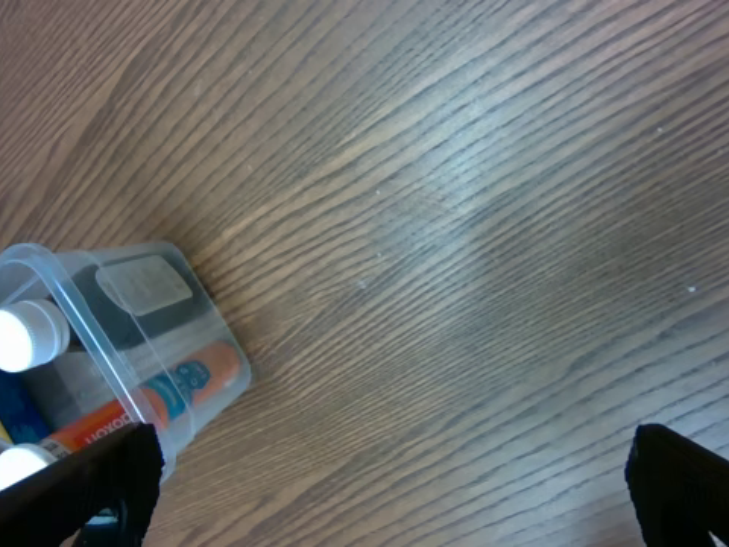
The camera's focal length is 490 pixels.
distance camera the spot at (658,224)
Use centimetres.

22.7

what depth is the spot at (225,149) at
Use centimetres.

29.7

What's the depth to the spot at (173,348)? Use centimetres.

27.3

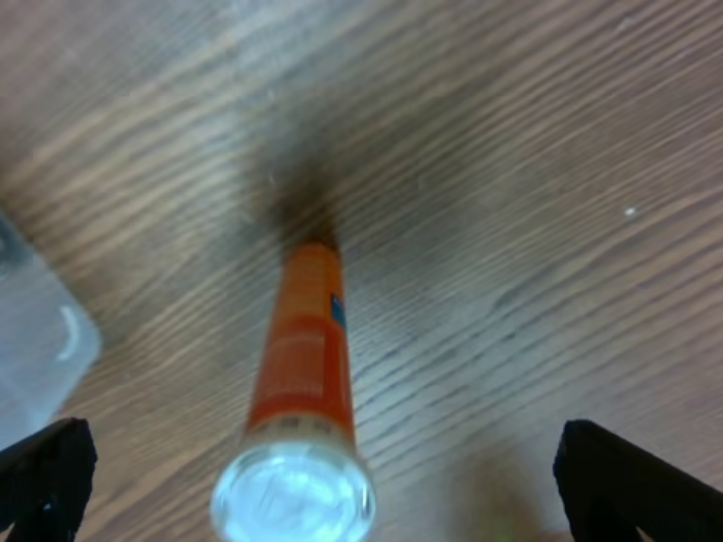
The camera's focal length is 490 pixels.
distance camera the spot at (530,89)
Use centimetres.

20.3

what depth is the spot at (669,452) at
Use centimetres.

27.7

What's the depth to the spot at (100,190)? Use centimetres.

20.4

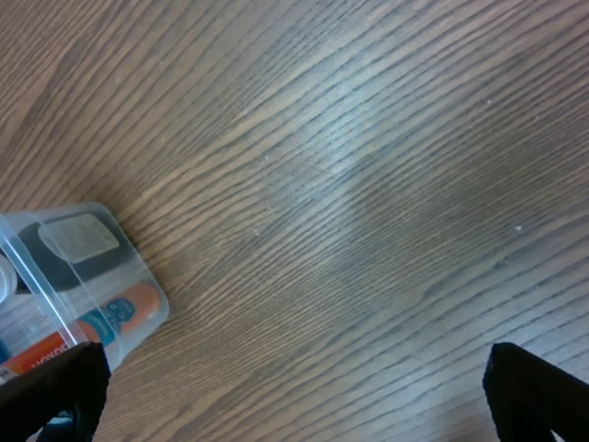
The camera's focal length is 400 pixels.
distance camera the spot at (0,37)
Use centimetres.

30.7

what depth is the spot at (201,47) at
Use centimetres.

26.6

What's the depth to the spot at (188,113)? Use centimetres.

27.9

